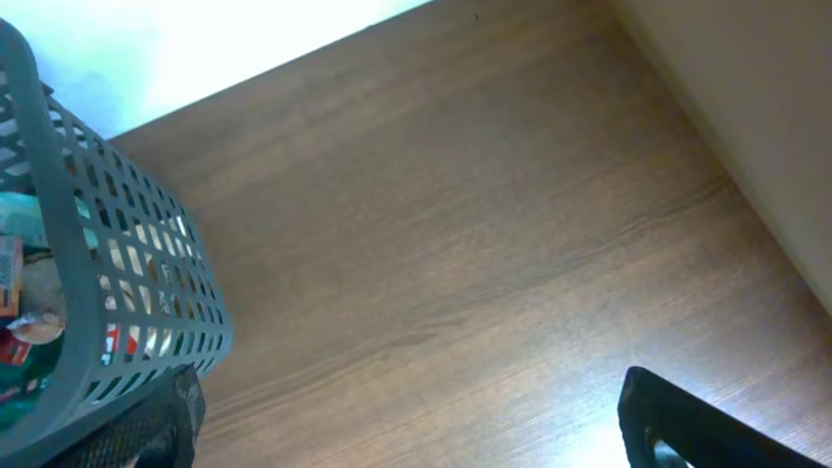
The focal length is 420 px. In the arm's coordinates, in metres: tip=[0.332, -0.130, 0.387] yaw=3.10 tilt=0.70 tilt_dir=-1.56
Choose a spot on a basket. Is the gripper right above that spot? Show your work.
Basket: pixel (154, 297)
Where the gripper would land: (428, 356)
Gap right in the image ≈ -0.204 m
Gap up in the image ≈ 0.043 m
Image right, in the arm's axes = (cos(yaw), sin(yaw)) = (cos(3.10), sin(3.10)) = (-0.999, 0.042)
Image up, in the arm's axes = (-sin(yaw), cos(yaw)) = (-0.042, -0.999)
Move = gap right * image right + gap up * image up = -0.204 * (-0.999, 0.042) + 0.043 * (-0.042, -0.999) = (0.202, -0.052) m
Goal = tip + move = (0.332, -0.130) + (0.202, -0.052) = (0.534, -0.182) m
Distance to move = sqrt(0.202^2 + (-0.052)^2) = 0.209 m
Lined up (within 0.02 m)? 0.209 >= 0.02, so no
